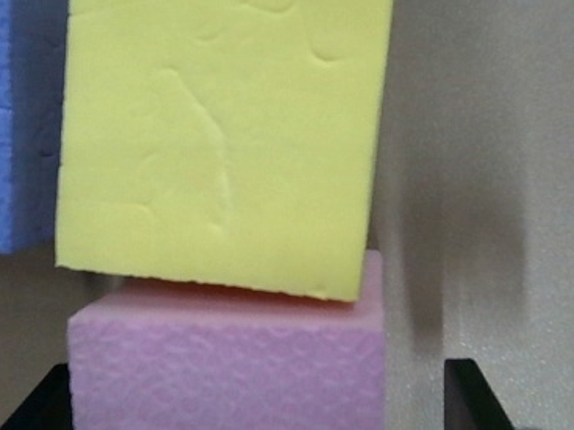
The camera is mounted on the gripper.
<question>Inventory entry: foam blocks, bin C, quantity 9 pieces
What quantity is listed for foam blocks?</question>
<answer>9 pieces</answer>
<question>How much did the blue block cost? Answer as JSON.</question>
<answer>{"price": null, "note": "can't tell from the photo"}</answer>
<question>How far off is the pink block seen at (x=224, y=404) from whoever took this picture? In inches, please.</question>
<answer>Approximately 4.5 inches.</answer>
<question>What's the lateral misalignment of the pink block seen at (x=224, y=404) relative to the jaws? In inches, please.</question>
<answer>For the pink block seen at (x=224, y=404): 0.2 inches to the left.</answer>
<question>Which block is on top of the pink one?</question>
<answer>The yellow block</answer>
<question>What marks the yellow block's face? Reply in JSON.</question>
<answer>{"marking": "shallow dents and creases"}</answer>
